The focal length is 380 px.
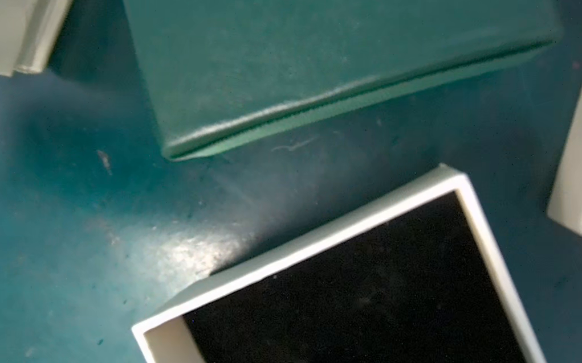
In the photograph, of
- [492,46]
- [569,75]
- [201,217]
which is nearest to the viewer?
[492,46]

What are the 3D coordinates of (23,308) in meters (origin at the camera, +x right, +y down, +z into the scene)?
(-0.101, 0.045, 0.150)

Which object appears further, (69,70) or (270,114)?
(69,70)

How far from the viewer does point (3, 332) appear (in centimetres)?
15.3

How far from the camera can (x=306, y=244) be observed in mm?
96

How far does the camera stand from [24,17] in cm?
11.7

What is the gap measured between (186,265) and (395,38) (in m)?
0.094

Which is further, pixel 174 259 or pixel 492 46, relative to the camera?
pixel 174 259

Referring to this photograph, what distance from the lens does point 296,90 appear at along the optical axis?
82 mm

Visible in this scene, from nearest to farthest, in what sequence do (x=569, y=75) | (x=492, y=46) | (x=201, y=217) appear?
(x=492, y=46) → (x=569, y=75) → (x=201, y=217)

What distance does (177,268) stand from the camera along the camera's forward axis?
13.1 centimetres

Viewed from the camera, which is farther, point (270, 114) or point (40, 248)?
point (40, 248)

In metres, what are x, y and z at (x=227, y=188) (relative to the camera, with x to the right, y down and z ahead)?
(-0.020, 0.002, 0.124)

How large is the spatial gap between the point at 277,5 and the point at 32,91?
0.107 m

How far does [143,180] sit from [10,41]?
51 millimetres

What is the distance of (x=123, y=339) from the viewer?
0.138m

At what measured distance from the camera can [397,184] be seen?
11.0cm

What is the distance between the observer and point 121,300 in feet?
0.451

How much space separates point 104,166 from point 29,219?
38mm

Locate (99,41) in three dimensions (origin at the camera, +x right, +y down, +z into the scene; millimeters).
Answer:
(-63, -43, 134)

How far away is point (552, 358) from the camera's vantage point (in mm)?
100

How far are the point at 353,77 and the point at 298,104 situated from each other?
1.2 centimetres

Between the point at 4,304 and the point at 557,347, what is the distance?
19.1cm
